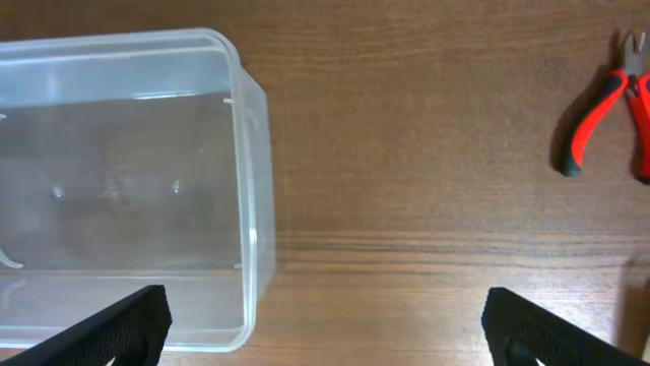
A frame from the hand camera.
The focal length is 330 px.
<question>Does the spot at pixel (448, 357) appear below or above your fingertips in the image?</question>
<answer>below</answer>
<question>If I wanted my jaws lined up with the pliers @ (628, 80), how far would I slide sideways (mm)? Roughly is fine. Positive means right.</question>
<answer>222</answer>
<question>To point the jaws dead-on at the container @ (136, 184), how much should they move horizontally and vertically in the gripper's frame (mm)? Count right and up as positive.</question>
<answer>[-170, -55]</answer>
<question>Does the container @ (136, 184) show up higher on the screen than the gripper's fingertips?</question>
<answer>yes</answer>
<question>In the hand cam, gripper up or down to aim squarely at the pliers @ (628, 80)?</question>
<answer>up</answer>
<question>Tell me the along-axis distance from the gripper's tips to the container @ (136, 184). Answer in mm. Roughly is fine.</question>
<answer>197</answer>
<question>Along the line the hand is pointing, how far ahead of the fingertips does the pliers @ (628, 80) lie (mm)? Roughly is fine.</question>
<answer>177</answer>
